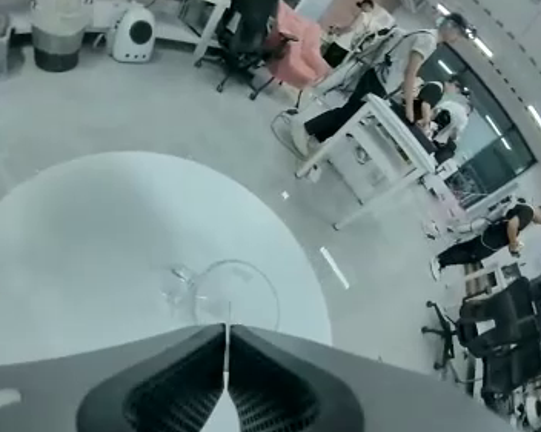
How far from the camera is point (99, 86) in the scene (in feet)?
3.889

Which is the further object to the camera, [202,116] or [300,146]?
[300,146]

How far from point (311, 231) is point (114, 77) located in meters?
1.808

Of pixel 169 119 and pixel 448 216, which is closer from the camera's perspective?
pixel 169 119

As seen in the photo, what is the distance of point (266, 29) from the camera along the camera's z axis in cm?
156.4

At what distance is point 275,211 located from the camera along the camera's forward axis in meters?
1.535

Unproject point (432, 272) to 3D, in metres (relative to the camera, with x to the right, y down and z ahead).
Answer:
(2.058, 0.702, 2.682)

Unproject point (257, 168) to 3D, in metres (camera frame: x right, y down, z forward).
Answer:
(-0.090, -0.343, 1.655)

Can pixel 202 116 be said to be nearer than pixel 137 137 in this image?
No

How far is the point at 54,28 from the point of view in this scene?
0.795 meters

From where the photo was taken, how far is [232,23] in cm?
155.0

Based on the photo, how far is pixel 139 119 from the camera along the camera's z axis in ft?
4.120

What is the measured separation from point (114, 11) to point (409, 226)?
3770mm

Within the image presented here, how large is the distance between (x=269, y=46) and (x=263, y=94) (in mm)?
653

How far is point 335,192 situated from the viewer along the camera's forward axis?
6.972ft

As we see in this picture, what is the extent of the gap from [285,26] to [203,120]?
1578 millimetres

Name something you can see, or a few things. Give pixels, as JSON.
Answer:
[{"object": "round white bench", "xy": [83, 243]}, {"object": "clear cup", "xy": [235, 289]}, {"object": "spoon", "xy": [180, 280]}]

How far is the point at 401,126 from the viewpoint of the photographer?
1475mm
